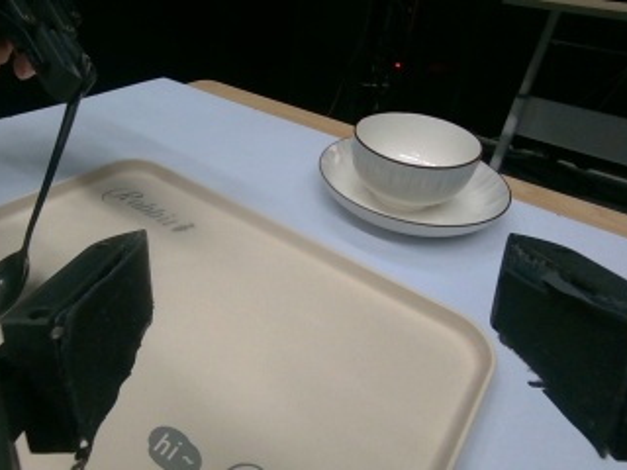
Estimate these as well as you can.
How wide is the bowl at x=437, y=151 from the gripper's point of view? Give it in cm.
Close to 10.0 cm.
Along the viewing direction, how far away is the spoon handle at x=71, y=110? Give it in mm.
Roughly 275 mm.
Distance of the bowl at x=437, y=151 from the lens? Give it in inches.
I'd estimate 16.2 in.
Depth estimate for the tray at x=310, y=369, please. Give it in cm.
About 25.8 cm from the camera.
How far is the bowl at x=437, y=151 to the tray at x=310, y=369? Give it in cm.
My estimate is 25.9 cm.
